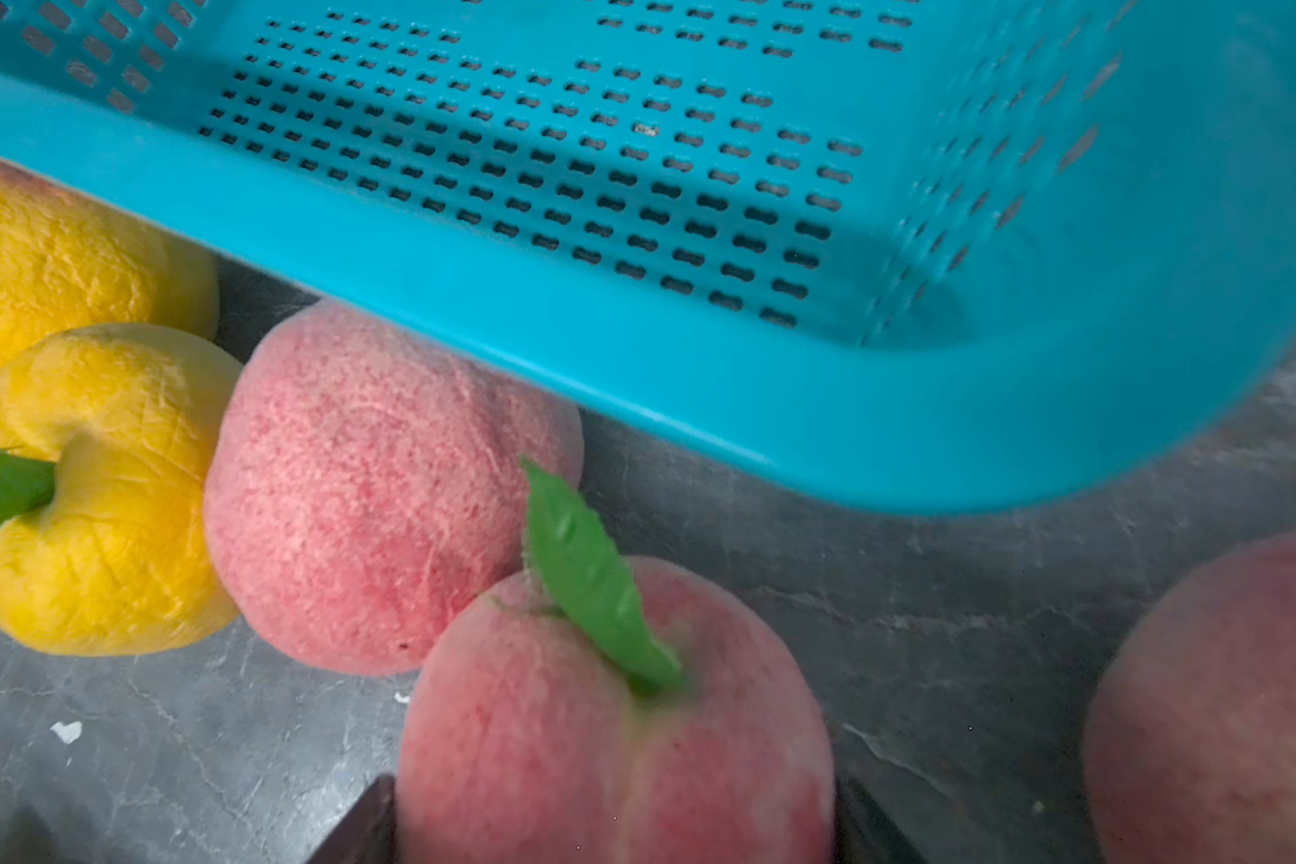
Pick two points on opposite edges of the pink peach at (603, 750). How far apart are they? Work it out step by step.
Physical size ≈ 6.0 cm
Endpoints: (402, 750), (829, 750)
Size in the image = 829 − 402 = 427 px
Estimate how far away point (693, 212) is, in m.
0.182
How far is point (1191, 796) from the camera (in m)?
0.086
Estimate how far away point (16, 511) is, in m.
0.125
